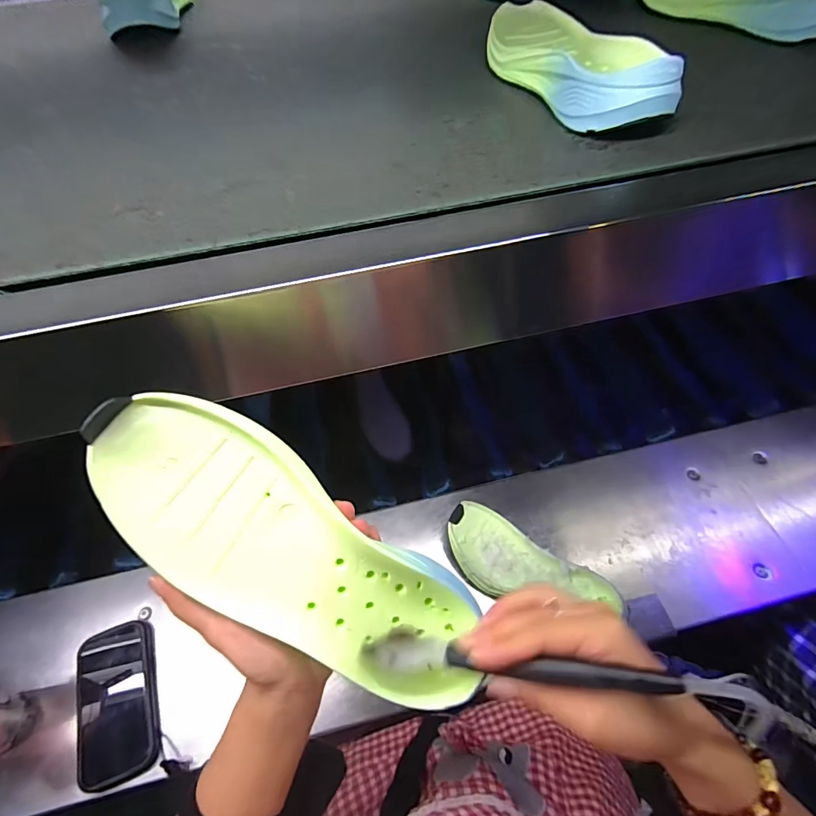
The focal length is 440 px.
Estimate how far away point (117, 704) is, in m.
0.494
